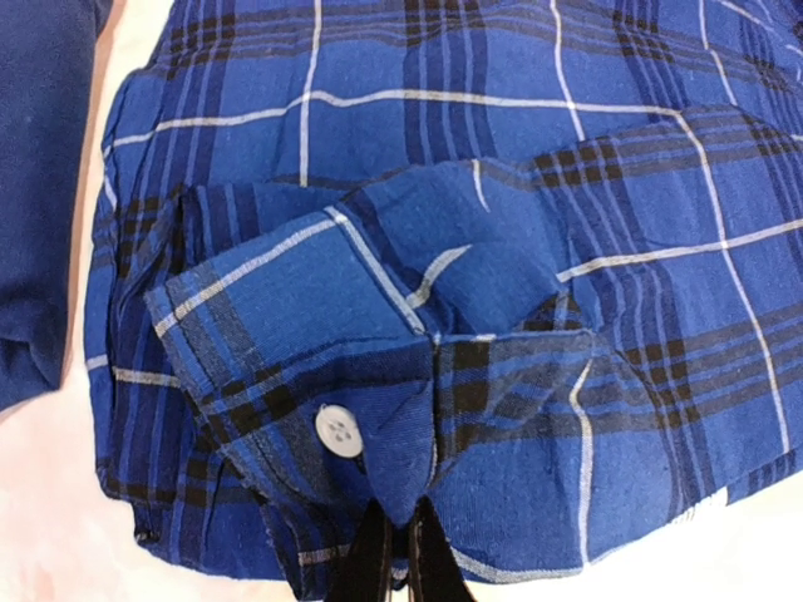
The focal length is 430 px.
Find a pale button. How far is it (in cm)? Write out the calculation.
Location: (336, 430)
Edges: (329, 405), (347, 458)
Size in the image = √((347 - 329)² + (458 - 405)²) = 56 px
True size ≈ 1.3 cm
Depth = focal length × true size / size in the image = 430 × 1.3 / 56 = 10.0 cm
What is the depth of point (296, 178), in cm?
15.1
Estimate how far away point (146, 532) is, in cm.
12.2
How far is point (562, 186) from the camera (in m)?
0.157
